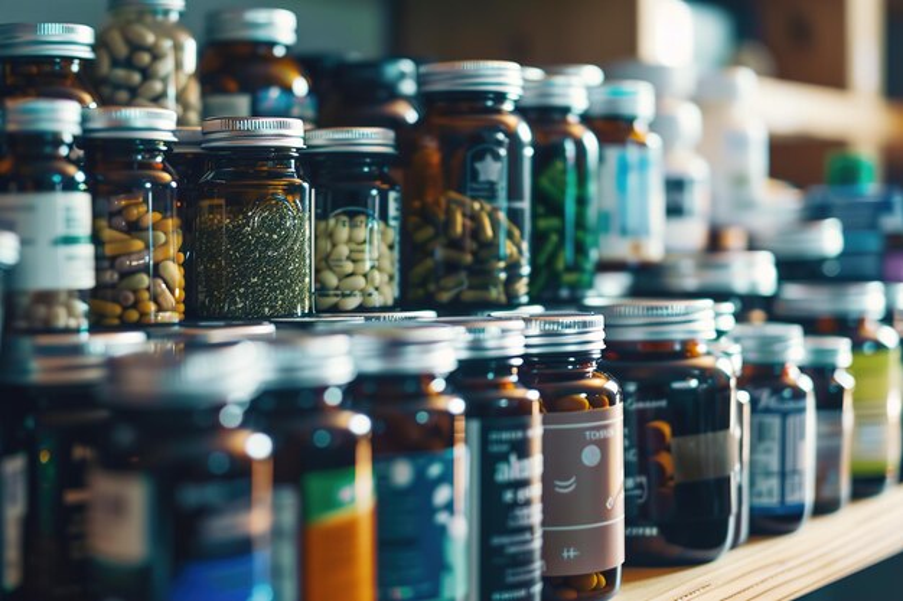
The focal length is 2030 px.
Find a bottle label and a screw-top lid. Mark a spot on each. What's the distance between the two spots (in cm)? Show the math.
Bottle label: at (583, 492), depth ≈ 78.5 cm
Screw-top lid: at (658, 319), depth ≈ 85.8 cm
Difference in the image plane ≈ 7.6 cm
Depth difference = 85.8 − 78.5 = 7.3 cm
Distance = √(difference in the image plane² + depth difference²) = √(7.6² + 7.3²) = 10.5 cm
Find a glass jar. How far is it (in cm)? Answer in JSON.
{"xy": [674, 430], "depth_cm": 85.3}
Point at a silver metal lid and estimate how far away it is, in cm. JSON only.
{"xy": [186, 376], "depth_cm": 64.4}
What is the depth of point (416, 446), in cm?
70.7
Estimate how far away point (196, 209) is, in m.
0.797
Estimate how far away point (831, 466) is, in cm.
100.2
